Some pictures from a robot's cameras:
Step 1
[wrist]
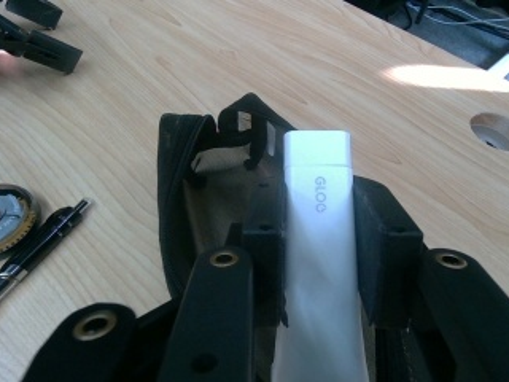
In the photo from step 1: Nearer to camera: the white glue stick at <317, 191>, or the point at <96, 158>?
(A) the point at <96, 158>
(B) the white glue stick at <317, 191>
(B) the white glue stick at <317, 191>
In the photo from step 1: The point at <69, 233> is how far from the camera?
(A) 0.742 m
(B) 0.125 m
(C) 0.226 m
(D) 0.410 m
(C) 0.226 m
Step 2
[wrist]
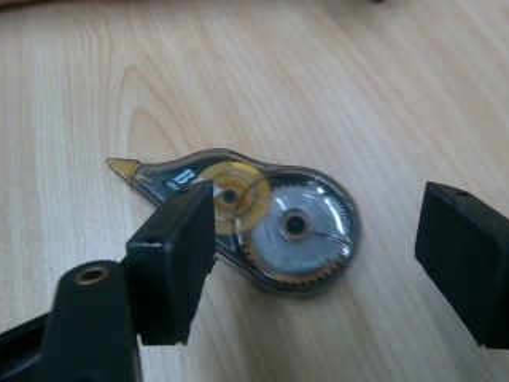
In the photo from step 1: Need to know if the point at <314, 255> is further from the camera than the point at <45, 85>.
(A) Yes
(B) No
(B) No
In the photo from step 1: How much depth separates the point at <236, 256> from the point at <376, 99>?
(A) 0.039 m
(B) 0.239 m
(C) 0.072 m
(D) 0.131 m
(B) 0.239 m
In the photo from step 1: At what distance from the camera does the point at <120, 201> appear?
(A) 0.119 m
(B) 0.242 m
(B) 0.242 m
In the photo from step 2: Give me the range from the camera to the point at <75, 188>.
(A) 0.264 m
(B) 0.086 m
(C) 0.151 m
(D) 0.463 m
(C) 0.151 m
